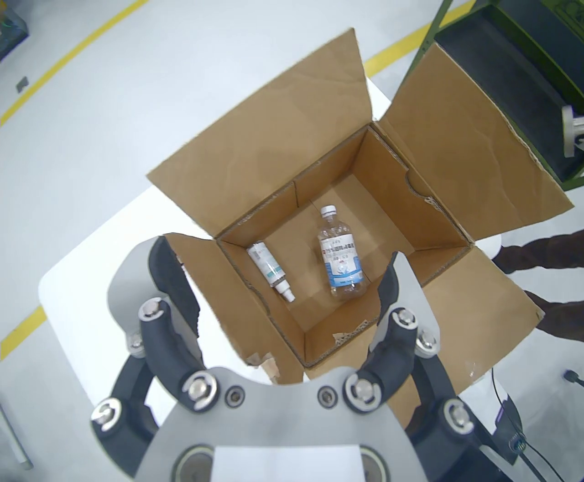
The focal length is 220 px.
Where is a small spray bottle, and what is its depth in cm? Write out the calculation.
Pixel: (268, 270)
Edges: (253, 244), (292, 301)
Apparent span = √((292 - 253)² + (301 - 244)²) = 69 px
Real span ≈ 13.7 cm
Depth = focal length × real span / apparent span = 220 × 13.7 / 69 = 43.7 cm
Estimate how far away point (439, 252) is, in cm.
35.4
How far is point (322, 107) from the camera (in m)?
0.288
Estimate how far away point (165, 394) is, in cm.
46.9
